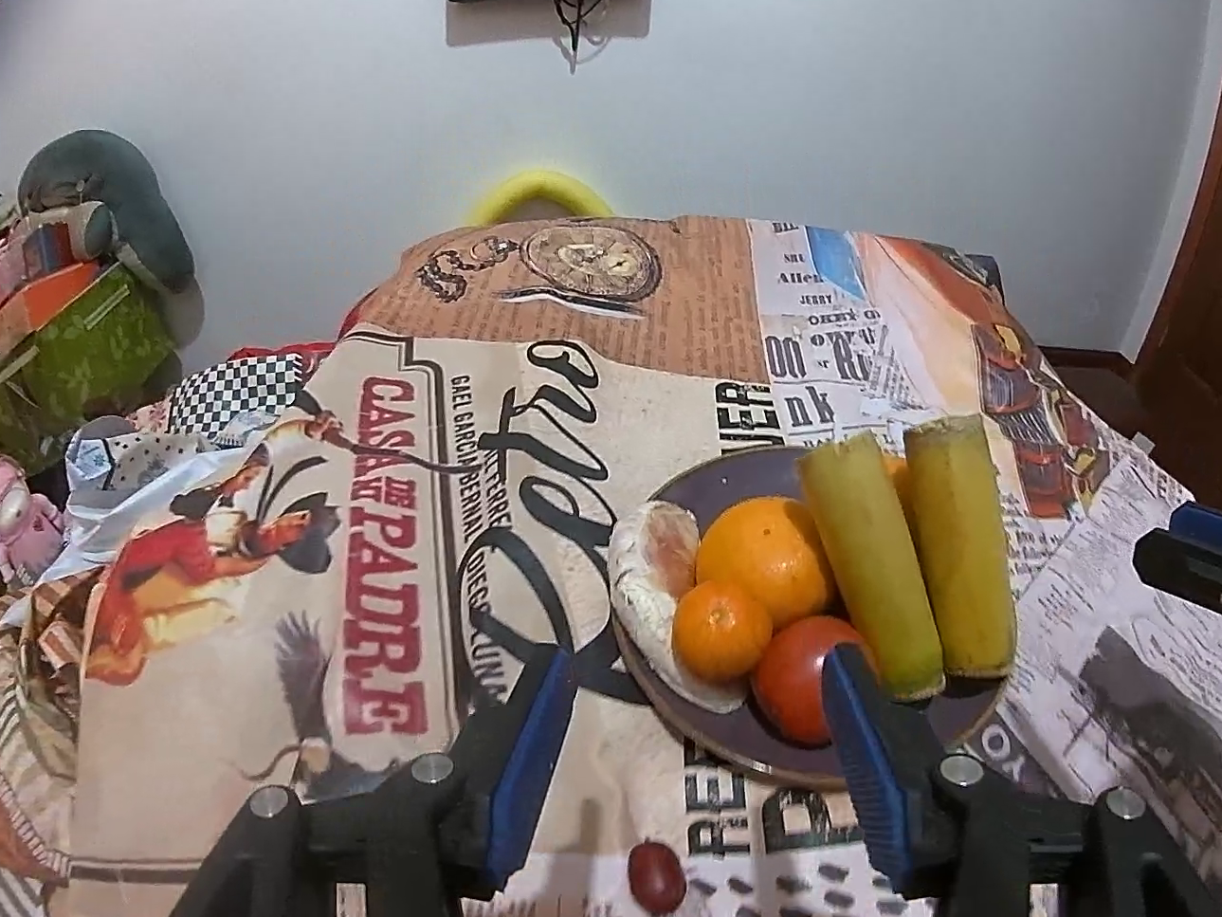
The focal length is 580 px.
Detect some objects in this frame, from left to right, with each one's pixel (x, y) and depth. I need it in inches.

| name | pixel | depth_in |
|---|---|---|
| yellow ring | [566, 192] | 42.9 |
| red date | [656, 876] | 6.7 |
| large orange fruit | [720, 632] | 8.1 |
| dark round plate | [741, 737] | 8.4 |
| large orange fruit | [771, 547] | 9.3 |
| red tomato | [787, 680] | 8.0 |

